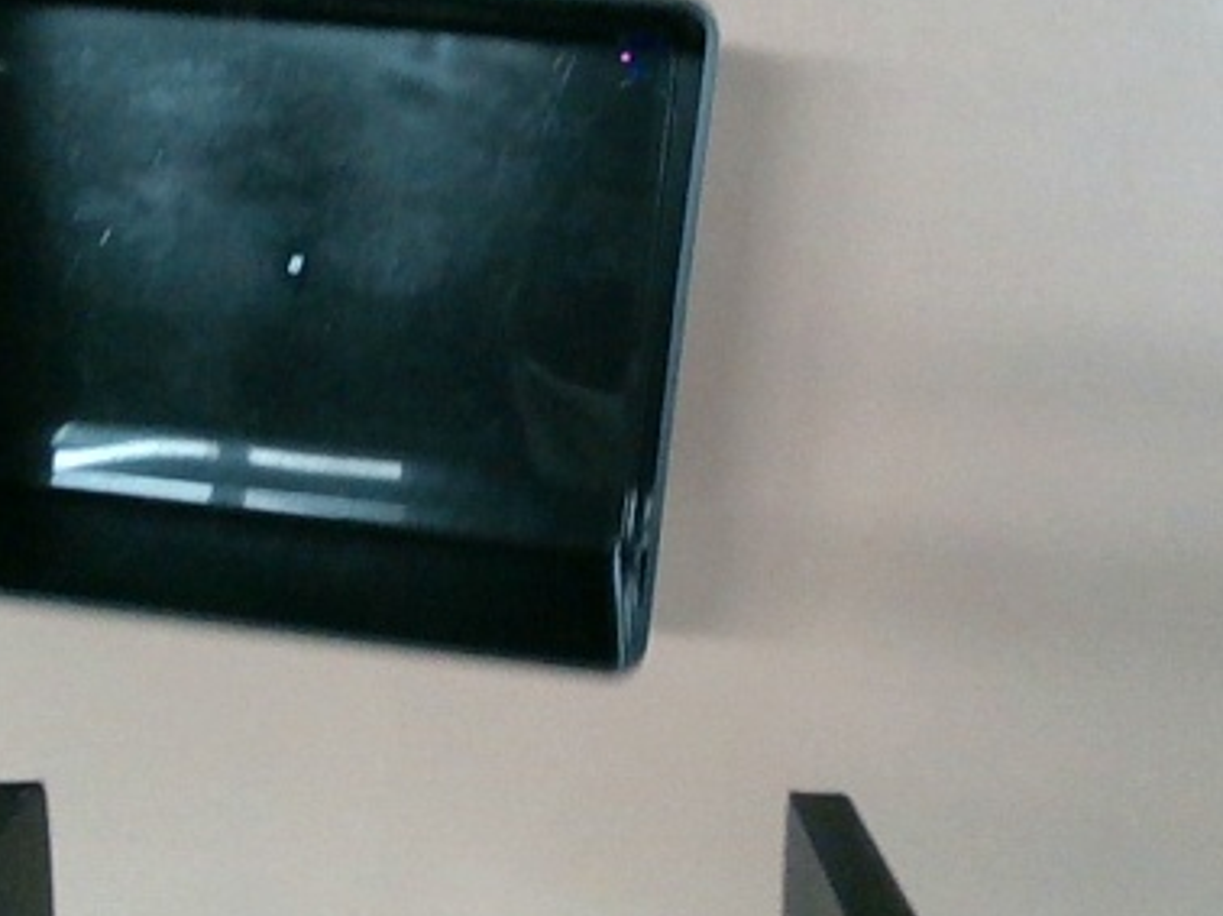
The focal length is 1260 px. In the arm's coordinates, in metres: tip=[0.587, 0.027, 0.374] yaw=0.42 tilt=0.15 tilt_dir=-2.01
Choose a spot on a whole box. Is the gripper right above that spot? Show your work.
Whole box: pixel (250, 328)
Where the gripper would land: (578, 325)
Error right in the picture ~ -0.138 m
Error up in the picture ~ -0.002 m
Picture right, in the arm's axes = (cos(yaw), sin(yaw)) = (cos(0.42), sin(0.42)) = (0.913, 0.408)
Picture up, in the arm's axes = (-sin(yaw), cos(yaw)) = (-0.408, 0.913)
Move = error right * picture right + error up * picture up = -0.138 * (0.913, 0.408) + (-0.002) * (-0.408, 0.913) = (-0.125, -0.058) m
Target = tip + move = (0.587, 0.027) + (-0.125, -0.058) = (0.462, -0.031) m
Distance to move = sqrt((-0.125)**2 + (-0.058)**2) = 0.138 m
Lined up (within 0.02 m)? 0.138 >= 0.02, so no
